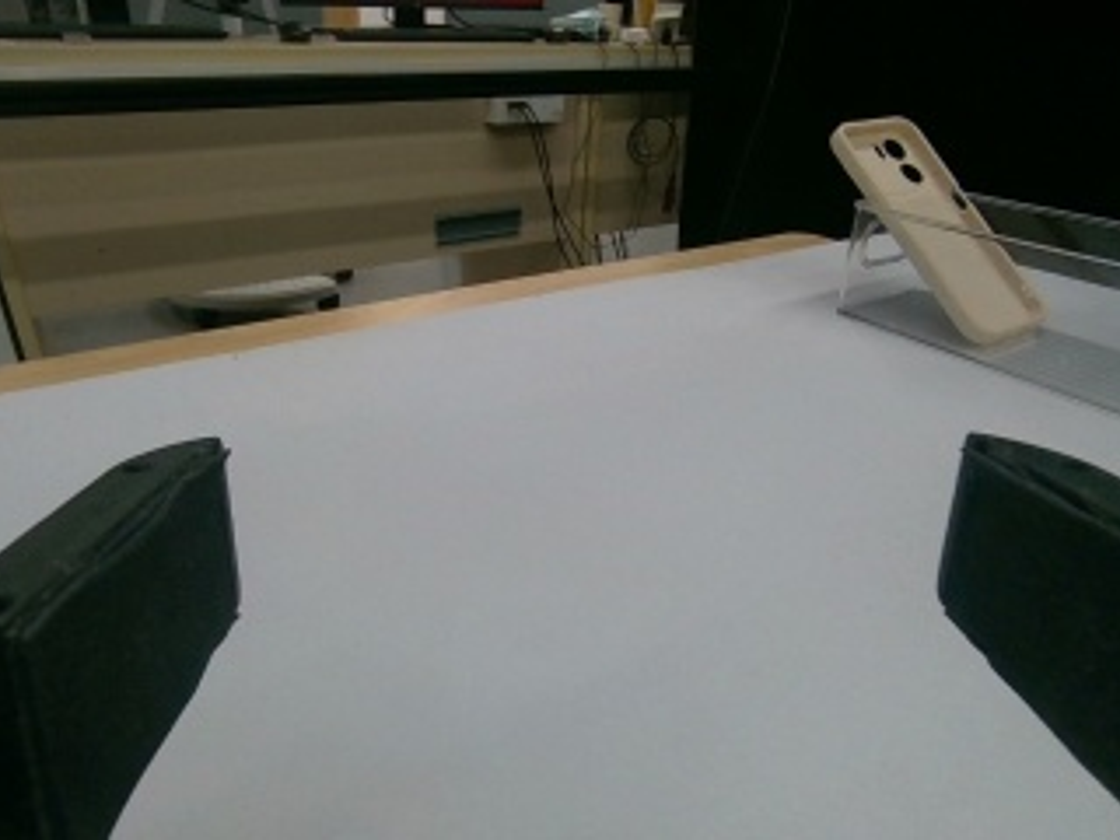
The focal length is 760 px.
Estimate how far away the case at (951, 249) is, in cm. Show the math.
Actual size ≈ 17.5 cm
Endpoints: (854, 119), (1017, 338)
Size in the image = √((1017 - 854)² + (338 - 119)²) = 273 px
Depth = focal length × actual size / size in the image = 760 × 17.5 / 273 = 48.7 cm
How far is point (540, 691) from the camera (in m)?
0.22
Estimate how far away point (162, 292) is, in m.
1.40
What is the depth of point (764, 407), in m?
0.38
